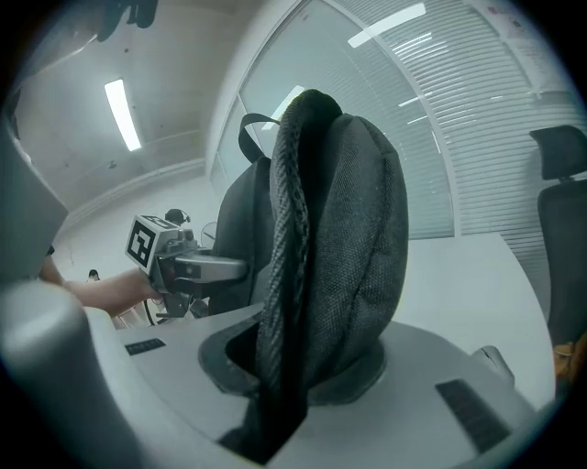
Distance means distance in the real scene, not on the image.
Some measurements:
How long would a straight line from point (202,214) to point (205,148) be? 1.38 m
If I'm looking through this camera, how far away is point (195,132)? 2.16 m
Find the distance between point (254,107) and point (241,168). 0.69 m
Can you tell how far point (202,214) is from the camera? 2.71 m
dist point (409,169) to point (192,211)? 3.47 m
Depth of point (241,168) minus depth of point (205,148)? -0.75 m
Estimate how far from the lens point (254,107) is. 0.93 m
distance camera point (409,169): 0.46 m
